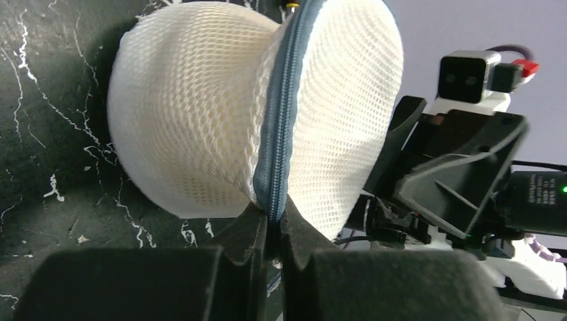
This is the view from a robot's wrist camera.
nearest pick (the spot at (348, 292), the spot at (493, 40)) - the spot at (348, 292)
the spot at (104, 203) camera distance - 182 millimeters
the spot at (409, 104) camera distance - 268 millimeters
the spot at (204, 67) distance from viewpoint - 122 millimeters
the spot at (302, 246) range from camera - 79 millimeters
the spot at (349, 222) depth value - 472 millimeters
